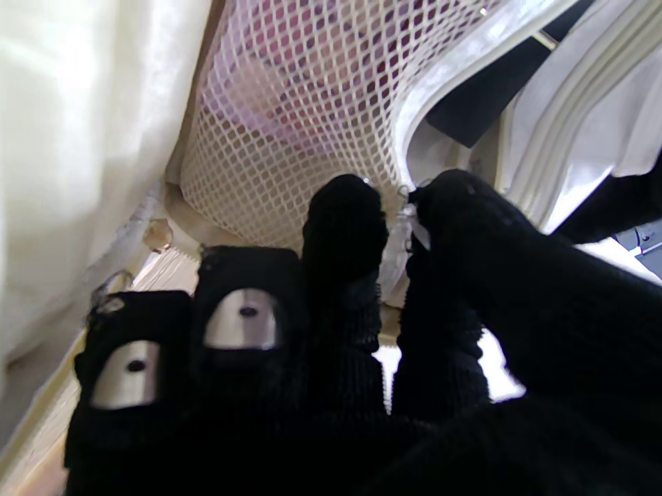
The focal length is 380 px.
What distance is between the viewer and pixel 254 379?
6.6 centimetres

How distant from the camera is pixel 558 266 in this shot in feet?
0.210

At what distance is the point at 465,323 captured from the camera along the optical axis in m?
0.106

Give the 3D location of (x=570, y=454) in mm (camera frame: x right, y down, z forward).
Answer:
(30, 26, 48)

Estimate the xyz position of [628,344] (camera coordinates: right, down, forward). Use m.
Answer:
(0.041, 0.013, 0.054)

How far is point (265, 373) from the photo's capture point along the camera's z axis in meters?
0.067

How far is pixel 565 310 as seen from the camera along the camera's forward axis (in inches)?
2.36

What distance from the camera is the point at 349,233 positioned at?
0.094 meters

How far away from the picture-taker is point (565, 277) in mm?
62

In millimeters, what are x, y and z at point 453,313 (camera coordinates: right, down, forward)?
(33, 18, 106)

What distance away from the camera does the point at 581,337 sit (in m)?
0.058

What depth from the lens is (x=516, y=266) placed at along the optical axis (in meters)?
0.068
